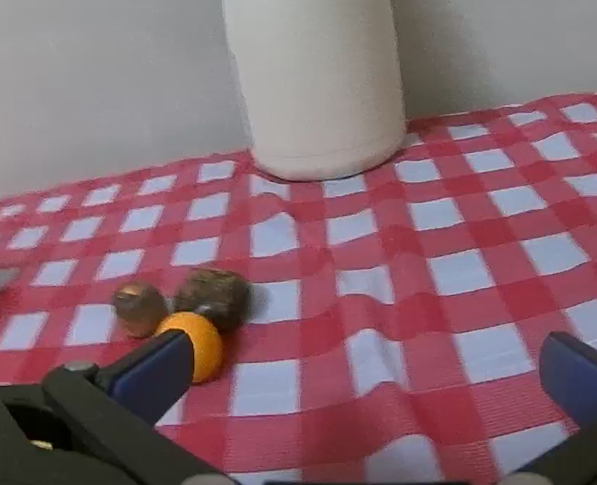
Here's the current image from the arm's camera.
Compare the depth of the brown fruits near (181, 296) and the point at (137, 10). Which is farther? the point at (137, 10)
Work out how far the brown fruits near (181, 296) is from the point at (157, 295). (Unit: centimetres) 2.1cm
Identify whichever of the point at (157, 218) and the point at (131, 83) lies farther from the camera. the point at (131, 83)
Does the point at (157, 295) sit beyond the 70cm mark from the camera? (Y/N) N
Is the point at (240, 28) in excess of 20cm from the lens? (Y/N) Y
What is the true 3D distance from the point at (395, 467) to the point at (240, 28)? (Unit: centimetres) 30.3cm
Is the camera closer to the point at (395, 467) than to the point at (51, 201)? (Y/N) Y
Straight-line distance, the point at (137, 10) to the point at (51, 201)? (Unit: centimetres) 19.8cm
